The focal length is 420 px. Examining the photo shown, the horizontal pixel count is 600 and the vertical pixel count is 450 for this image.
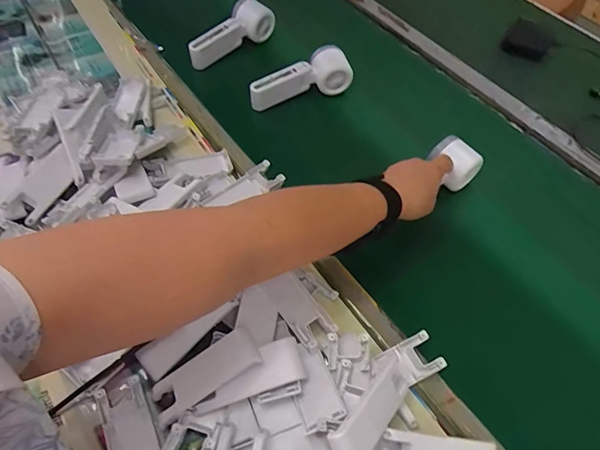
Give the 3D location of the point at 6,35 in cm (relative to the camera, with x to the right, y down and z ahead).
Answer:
(-48.5, -31.3, 69.9)

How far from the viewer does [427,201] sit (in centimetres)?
47.5

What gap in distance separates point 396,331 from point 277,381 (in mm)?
148

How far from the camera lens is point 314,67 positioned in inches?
26.07

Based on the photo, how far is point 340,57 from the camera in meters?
0.650

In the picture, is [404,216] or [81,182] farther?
[81,182]

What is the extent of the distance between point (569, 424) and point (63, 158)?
653 mm

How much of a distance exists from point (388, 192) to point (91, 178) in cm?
34.5

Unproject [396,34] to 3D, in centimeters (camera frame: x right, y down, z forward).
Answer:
(18.5, -36.6, 81.0)

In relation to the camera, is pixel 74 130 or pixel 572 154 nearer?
pixel 74 130

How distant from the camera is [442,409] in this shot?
15.96 inches

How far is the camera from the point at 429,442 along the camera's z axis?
35.5 cm

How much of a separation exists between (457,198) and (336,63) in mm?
279

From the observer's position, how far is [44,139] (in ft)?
1.627

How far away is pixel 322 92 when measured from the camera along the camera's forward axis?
0.681 metres

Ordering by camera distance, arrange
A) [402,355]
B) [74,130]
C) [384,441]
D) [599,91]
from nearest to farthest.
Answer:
[384,441] < [402,355] < [74,130] < [599,91]

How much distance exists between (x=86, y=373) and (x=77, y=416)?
0.036m

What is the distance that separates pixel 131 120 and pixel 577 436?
2.147 ft

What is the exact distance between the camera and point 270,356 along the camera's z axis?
38.3 centimetres

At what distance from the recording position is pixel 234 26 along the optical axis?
0.703 meters

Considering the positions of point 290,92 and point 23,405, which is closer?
point 23,405

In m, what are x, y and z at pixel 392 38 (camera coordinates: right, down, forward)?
(0.177, -0.355, 0.803)

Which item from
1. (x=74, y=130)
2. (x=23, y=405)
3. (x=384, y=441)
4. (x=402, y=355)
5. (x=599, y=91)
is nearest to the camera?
(x=23, y=405)
